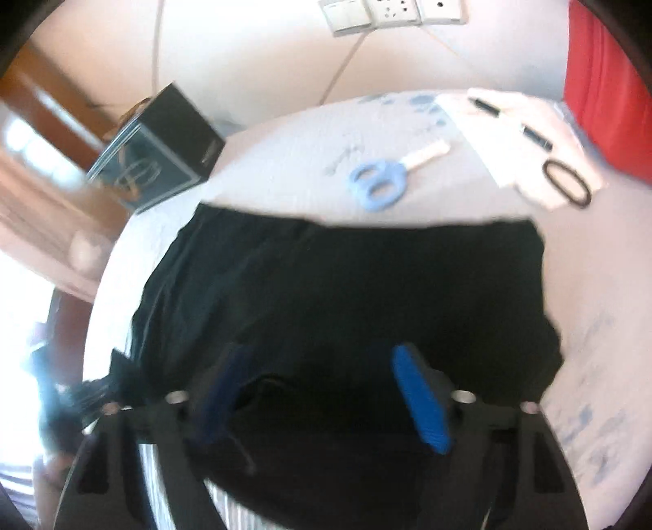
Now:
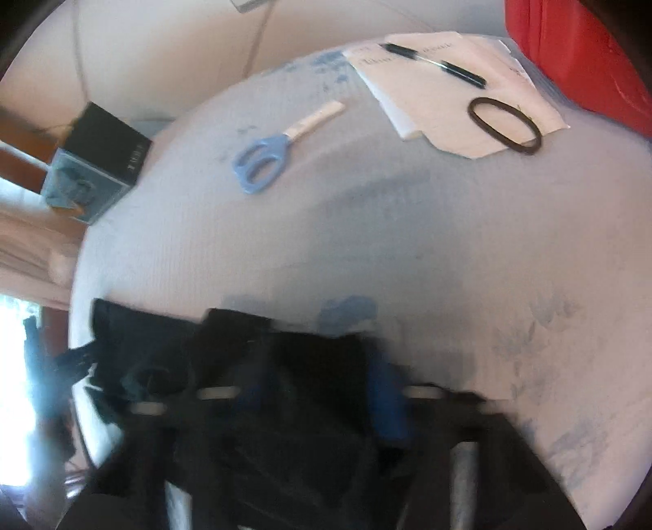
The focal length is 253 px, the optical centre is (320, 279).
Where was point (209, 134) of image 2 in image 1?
[306, 146]
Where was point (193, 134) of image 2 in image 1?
[284, 142]
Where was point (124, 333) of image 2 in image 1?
[185, 329]
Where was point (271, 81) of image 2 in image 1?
[369, 110]
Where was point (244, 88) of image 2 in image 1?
[339, 110]
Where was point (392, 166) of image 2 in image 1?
[495, 206]
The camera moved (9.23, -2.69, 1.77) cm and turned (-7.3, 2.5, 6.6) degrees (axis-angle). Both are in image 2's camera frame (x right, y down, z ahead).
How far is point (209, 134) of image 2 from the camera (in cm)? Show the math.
Match in image 1: (306, 146)
Lens distortion: too large to triangulate
Depth by eye ~ 27.3 cm
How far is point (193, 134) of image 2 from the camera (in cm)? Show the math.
Match in image 1: (284, 142)
Lens distortion: too large to triangulate
Depth by eye ~ 29.4 cm
